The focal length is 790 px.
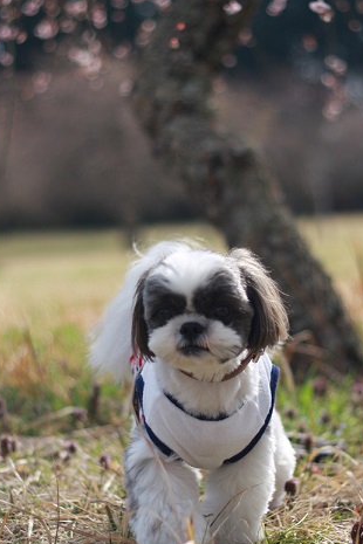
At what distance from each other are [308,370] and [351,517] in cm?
172

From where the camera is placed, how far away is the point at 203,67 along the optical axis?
5127 millimetres

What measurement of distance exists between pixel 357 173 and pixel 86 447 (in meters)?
34.1

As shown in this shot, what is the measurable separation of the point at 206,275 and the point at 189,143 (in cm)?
253

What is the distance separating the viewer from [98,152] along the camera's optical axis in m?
24.9

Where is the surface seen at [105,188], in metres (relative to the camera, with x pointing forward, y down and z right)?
(26.03, -2.72, -2.47)

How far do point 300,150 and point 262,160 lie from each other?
2675 cm

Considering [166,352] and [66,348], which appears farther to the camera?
[66,348]

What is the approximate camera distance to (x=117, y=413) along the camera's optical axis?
4.30m

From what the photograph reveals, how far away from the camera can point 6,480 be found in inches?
134

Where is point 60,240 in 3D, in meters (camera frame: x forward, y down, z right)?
(29.79, -1.18, -4.54)

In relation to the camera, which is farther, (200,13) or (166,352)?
(200,13)

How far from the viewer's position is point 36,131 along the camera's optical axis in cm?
2682

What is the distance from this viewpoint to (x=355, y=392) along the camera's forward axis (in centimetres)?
423

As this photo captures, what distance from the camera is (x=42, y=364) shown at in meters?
4.86

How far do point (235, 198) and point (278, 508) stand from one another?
2209 mm

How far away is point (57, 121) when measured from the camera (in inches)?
1016

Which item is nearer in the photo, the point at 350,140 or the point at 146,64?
the point at 146,64

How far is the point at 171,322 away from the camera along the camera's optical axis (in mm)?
2481

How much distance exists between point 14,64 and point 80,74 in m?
3.17

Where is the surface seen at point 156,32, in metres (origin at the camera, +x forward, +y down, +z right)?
(5.21, -1.58, -0.16)

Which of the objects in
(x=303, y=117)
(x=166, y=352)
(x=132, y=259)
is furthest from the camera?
(x=303, y=117)

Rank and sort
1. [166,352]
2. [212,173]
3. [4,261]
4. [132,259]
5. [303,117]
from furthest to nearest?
1. [303,117]
2. [4,261]
3. [212,173]
4. [132,259]
5. [166,352]
